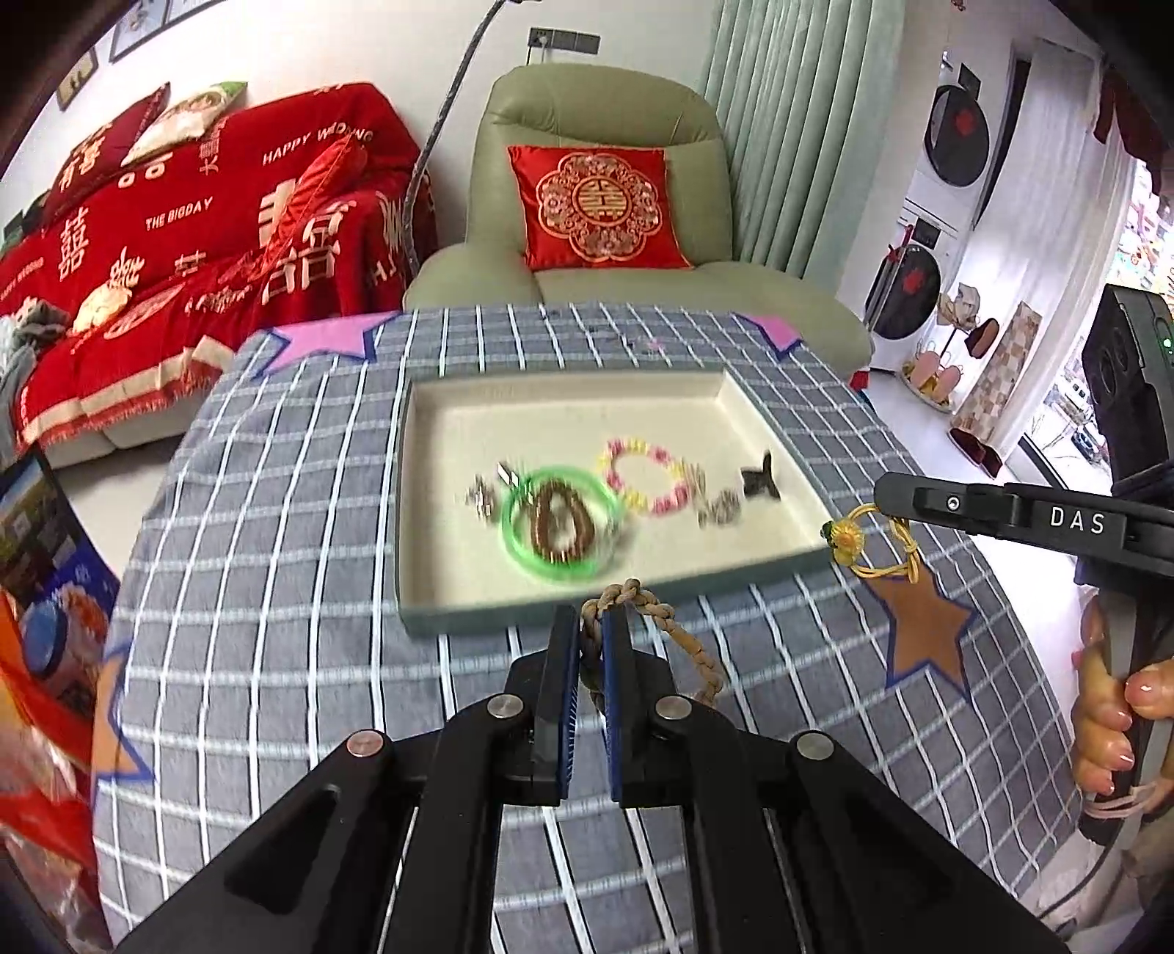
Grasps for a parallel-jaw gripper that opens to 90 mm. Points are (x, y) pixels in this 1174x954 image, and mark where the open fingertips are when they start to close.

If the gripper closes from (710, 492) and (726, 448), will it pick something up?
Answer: No

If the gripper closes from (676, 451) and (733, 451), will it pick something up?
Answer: No

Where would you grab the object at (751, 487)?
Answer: [[715, 467], [799, 500]]

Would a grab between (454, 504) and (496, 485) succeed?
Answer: Yes

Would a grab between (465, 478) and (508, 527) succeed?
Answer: No

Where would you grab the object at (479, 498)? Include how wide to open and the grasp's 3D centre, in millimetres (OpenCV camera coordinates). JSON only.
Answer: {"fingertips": [[457, 511], [498, 487]], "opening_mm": 34, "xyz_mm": [-76, -2, 299]}

